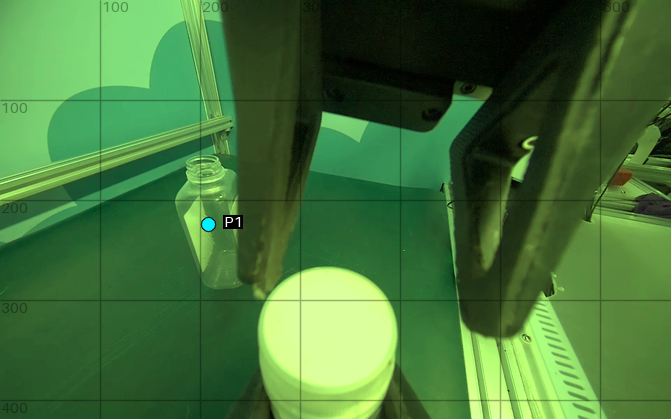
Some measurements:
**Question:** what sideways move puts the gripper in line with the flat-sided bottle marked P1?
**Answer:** 13.7cm to the left

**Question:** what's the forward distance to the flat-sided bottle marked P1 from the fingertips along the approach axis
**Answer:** 17.4cm

